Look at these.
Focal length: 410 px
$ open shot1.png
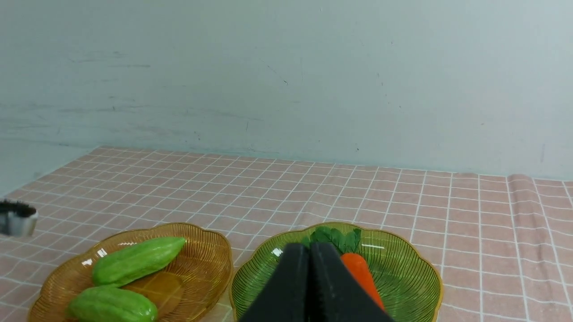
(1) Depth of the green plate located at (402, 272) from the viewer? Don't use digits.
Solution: fifty-two centimetres
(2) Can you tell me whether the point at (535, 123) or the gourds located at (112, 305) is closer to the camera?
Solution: the gourds located at (112, 305)
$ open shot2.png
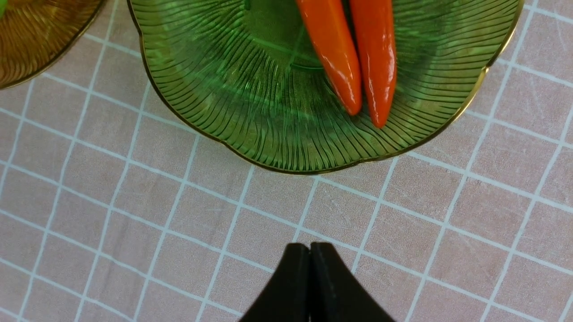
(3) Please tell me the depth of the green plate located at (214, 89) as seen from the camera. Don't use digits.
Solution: twenty-nine centimetres
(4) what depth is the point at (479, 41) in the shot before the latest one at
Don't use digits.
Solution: sixty-eight centimetres
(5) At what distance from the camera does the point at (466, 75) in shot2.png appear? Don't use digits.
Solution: twenty-six centimetres
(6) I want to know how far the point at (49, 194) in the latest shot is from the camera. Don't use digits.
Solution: thirty-three centimetres
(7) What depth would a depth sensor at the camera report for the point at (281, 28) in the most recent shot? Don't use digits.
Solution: thirty centimetres
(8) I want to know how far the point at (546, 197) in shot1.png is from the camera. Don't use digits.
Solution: sixty-nine centimetres
